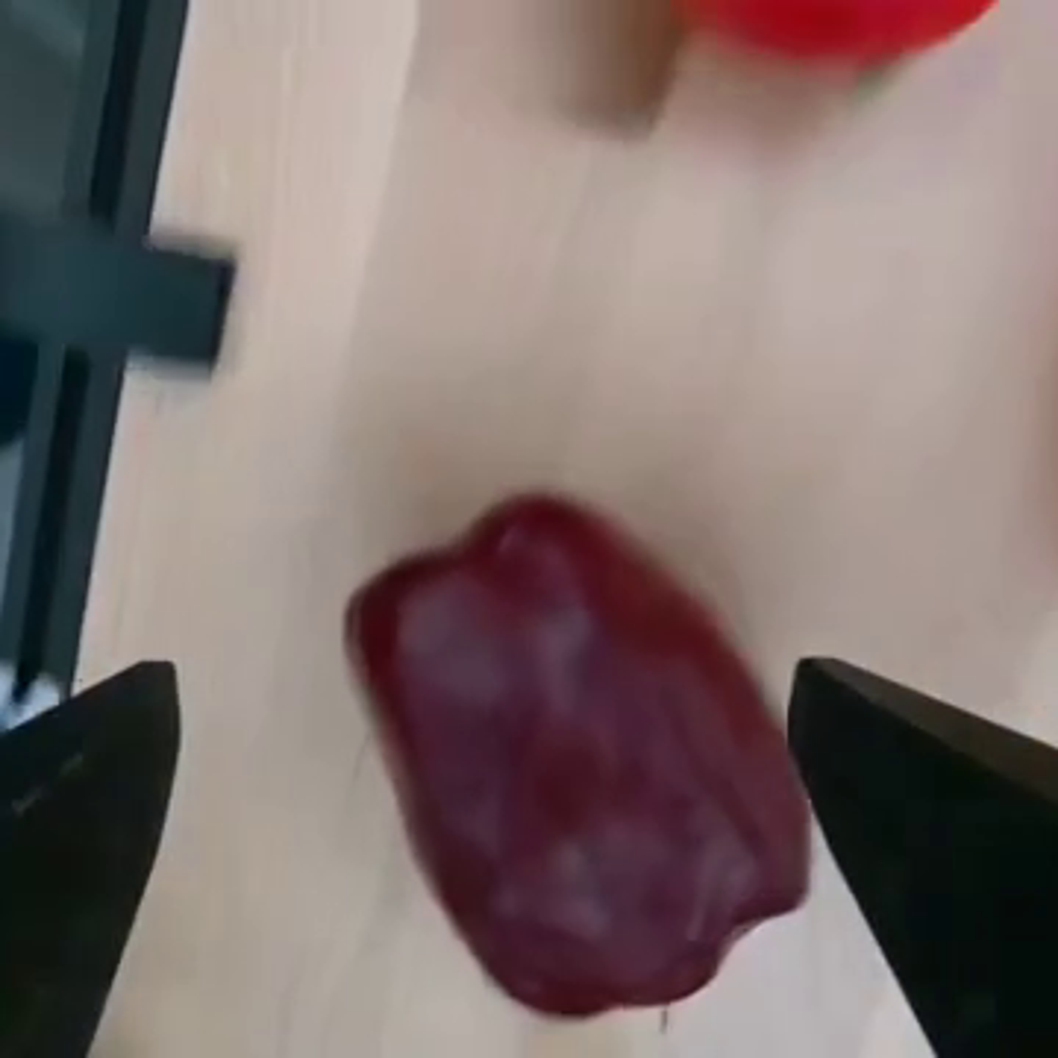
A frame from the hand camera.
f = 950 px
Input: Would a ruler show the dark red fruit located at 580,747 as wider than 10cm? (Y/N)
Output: N.
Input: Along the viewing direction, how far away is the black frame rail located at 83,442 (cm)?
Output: 20.1cm or so.
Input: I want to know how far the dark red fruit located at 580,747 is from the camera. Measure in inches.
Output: About 5.7in from the camera.
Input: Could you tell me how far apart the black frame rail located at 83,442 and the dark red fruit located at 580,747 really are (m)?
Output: Approximately 0.122m.
